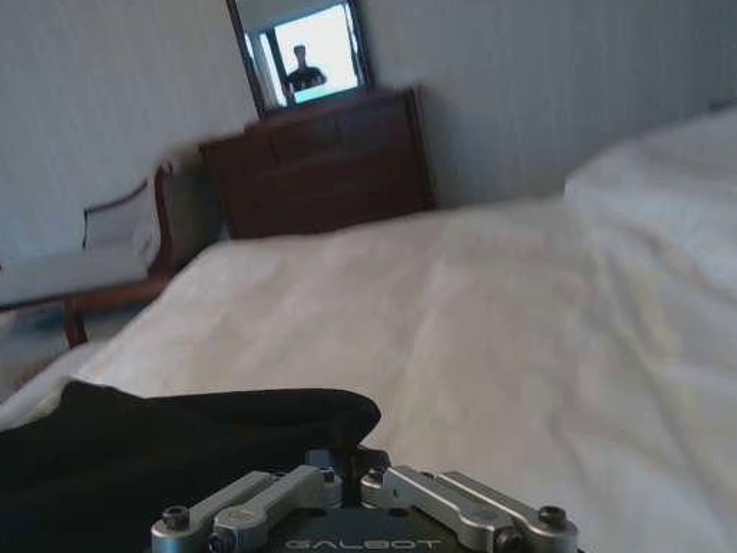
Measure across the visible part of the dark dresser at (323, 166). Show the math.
Physical size ≈ 111.0 cm
Opposite edges: (217, 189), (422, 146)
Apparent size = √((422 - 217)² + (189 - 146)²) = 209 px
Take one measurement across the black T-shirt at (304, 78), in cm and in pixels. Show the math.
Physical size ≈ 19.3 cm
Opposite edges: (289, 83), (322, 73)
Apparent size = √((322 - 289)² + (83 - 73)²) = 34 px
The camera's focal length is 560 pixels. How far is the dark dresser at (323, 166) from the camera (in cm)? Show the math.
Distance = focal length · physical size / apparent size = 560 · 111.0 / 209 = 297.4 cm
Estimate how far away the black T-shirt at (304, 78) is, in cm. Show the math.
Distance = focal length · physical size / apparent size = 560 · 19.3 / 34 = 317.9 cm
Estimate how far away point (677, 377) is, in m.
0.586
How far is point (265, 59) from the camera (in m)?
3.133
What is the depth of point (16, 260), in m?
4.127
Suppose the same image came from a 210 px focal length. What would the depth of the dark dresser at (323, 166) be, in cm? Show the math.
Distance = focal length · physical size / apparent size = 210 · 111.0 / 209 = 111.5 cm
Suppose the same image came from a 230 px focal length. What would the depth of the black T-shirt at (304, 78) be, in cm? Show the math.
Distance = focal length · physical size / apparent size = 230 · 19.3 / 34 = 130.6 cm
